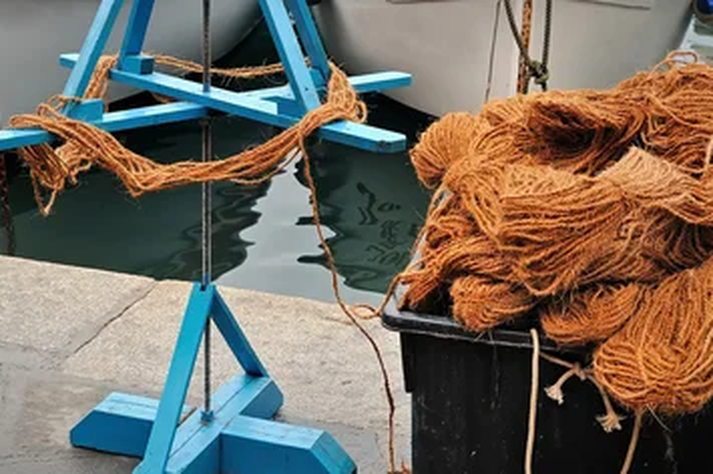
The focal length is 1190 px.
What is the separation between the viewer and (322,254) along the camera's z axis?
729 centimetres

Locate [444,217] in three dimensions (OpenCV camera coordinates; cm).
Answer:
(20, -4, 273)

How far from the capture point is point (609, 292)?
2506mm

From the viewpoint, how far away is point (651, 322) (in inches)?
95.9

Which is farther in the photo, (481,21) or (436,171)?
(481,21)

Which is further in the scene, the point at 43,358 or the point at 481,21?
the point at 481,21

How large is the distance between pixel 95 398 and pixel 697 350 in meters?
2.47

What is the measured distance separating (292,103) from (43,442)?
1.51 meters

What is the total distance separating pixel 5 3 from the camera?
25.6ft

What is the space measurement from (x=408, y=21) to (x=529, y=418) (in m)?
6.30

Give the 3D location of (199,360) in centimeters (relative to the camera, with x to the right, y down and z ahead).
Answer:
(-57, 45, 436)

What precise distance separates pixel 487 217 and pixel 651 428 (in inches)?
21.6

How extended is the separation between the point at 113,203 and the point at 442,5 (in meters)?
2.65

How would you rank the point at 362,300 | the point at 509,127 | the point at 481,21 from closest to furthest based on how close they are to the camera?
1. the point at 509,127
2. the point at 362,300
3. the point at 481,21

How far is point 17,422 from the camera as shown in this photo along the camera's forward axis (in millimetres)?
4031

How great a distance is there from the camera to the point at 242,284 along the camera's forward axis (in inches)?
274

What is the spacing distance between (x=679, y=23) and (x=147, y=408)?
5636 mm

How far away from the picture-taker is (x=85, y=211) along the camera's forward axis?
7.91 m

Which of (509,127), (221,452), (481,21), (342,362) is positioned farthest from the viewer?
(481,21)

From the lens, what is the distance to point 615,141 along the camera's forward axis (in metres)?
2.94

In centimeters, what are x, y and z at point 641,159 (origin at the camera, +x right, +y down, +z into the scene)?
(63, -17, 267)

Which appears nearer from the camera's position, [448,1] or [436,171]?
[436,171]

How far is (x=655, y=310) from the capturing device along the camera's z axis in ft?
8.09
